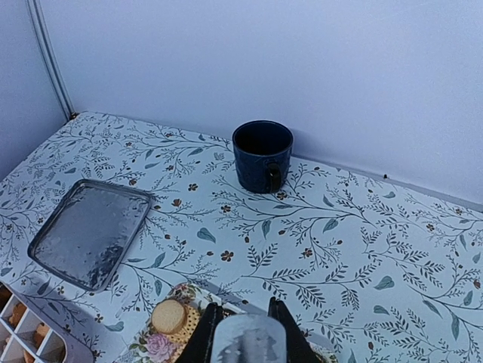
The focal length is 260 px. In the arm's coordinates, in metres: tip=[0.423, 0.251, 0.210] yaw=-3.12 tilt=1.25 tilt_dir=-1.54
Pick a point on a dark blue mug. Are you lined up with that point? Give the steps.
Dark blue mug: pixel (262, 143)
Spot straight below the gripper: (252, 362)
Gap right in the image ≈ 0.028 m
Gap up in the image ≈ 0.312 m
Image right, in the arm's axes = (cos(yaw), sin(yaw)) = (cos(-3.12), sin(-3.12)) = (-1.000, -0.022)
Image up, in the arm's axes = (-sin(yaw), cos(yaw)) = (0.022, -1.000)
Move = gap right · image right + gap up · image up = 0.028 · (-1.000, -0.022) + 0.312 · (0.022, -1.000) = (-0.021, -0.313) m
Goal = tip + move = (0.423, 0.251) + (-0.021, -0.313) = (0.402, -0.062) m
Length of the move = √((-0.021)² + (-0.313)²) = 0.314 m
Lined up (within 0.02 m)? 0.314 ≥ 0.02, so no
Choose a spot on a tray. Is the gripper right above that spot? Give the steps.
Tray: pixel (91, 228)
Spot straight below the gripper: (252, 362)
Gap right in the image ≈ -0.251 m
Gap up in the image ≈ 0.178 m
Image right, in the arm's axes = (cos(yaw), sin(yaw)) = (cos(-3.12), sin(-3.12)) = (-1.000, -0.022)
Image up, in the arm's axes = (-sin(yaw), cos(yaw)) = (0.022, -1.000)
Move = gap right · image right + gap up · image up = -0.251 · (-1.000, -0.022) + 0.178 · (0.022, -1.000) = (0.255, -0.172) m
Goal = tip + move = (0.423, 0.251) + (0.255, -0.172) = (0.678, 0.079) m
Length of the move = √(0.255² + (-0.172)²) = 0.308 m
Lined up (within 0.02 m)? 0.308 ≥ 0.02, so no
